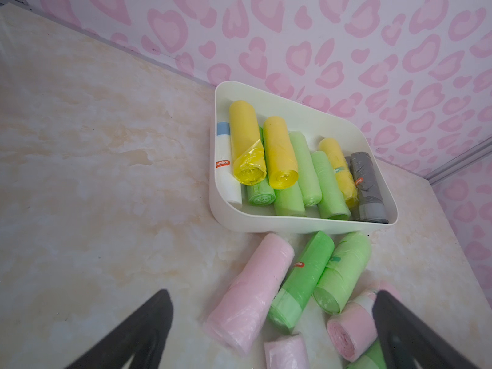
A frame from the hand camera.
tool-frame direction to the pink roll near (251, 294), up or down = down
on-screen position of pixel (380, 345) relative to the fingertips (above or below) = below
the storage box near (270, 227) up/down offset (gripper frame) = 10.1 cm down
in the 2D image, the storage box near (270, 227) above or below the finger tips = above
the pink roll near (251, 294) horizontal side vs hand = left
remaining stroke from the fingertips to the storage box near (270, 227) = 17.9 cm
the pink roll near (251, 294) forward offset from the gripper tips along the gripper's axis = 10.0 cm
